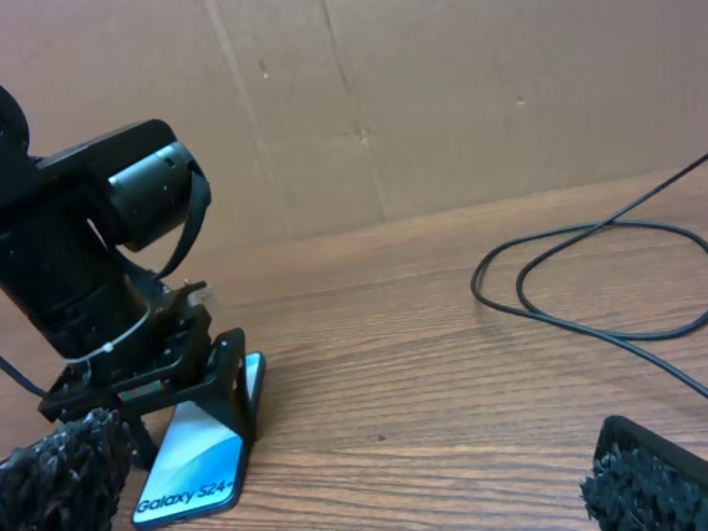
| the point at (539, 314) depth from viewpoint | 379 mm |
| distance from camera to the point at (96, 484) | 85 mm |
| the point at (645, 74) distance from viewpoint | 501 mm |
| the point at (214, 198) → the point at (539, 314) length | 494 mm |
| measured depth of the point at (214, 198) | 699 mm |
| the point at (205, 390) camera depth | 295 mm |
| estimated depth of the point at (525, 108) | 546 mm |
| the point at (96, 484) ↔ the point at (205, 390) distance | 217 mm |
